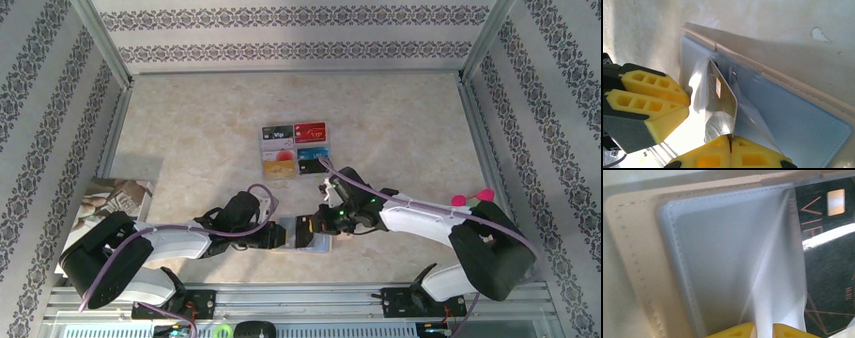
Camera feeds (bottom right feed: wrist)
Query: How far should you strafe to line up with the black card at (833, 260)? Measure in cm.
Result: right by 3.6 cm
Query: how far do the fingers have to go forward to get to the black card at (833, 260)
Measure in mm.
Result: 26 mm
